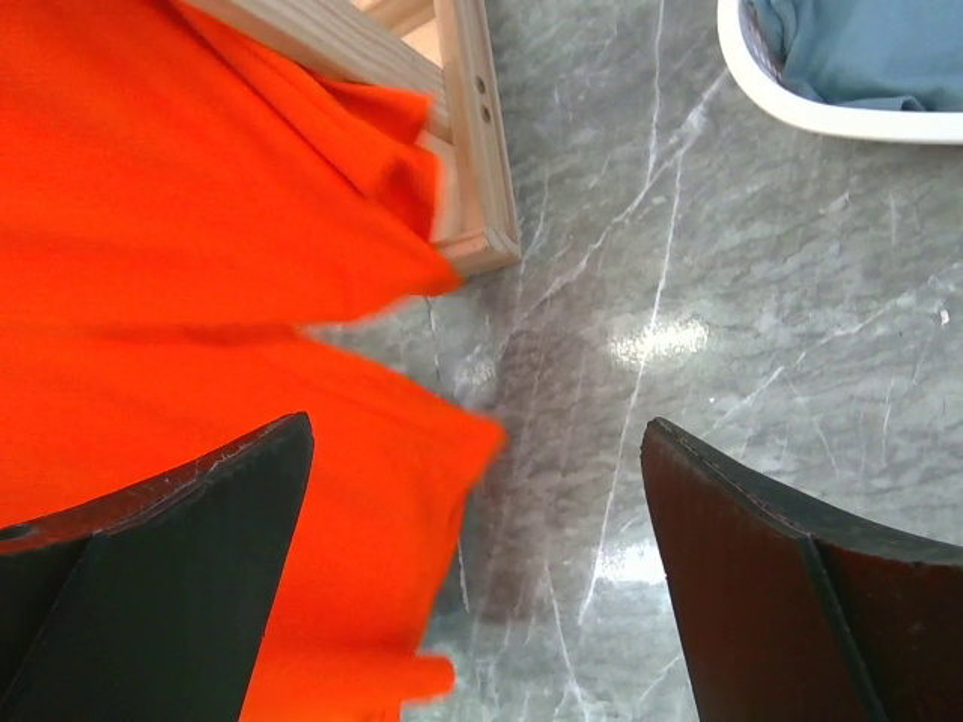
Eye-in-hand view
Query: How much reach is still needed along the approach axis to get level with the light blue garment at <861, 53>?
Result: 0.224 meters
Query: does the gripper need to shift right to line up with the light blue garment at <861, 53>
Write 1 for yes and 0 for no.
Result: 1
